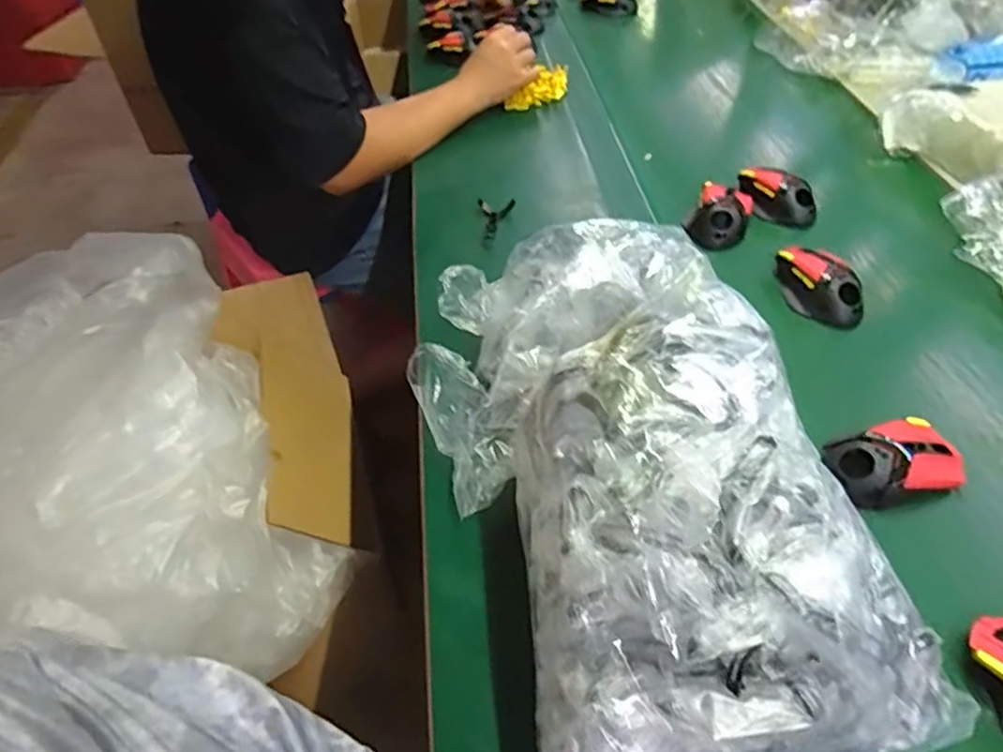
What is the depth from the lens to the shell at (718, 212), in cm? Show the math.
Edges: (736, 188), (706, 250)
Actual size parallel to the image plane ≈ 8.6 cm
Apparent size = √((736 - 706)² + (250 - 188)²) = 69 px
Focal length ≈ 630 px
Depth = focal length × actual size / apparent size = 630 × 8.6 / 69 = 78.5 cm
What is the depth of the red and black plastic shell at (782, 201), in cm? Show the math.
Edges: (738, 184), (817, 208)
Actual size parallel to the image plane ≈ 10.3 cm
Apparent size = √((817 - 738)² + (208 - 184)²) = 83 px
Depth = focal length × actual size / apparent size = 630 × 10.3 / 83 = 78.2 cm
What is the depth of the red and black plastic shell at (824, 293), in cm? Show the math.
Edges: (774, 269), (863, 303)
Actual size parallel to the image plane ≈ 10.4 cm
Apparent size = √((863 - 774)² + (303 - 269)²) = 95 px
Depth = focal length × actual size / apparent size = 630 × 10.4 / 95 = 69.0 cm
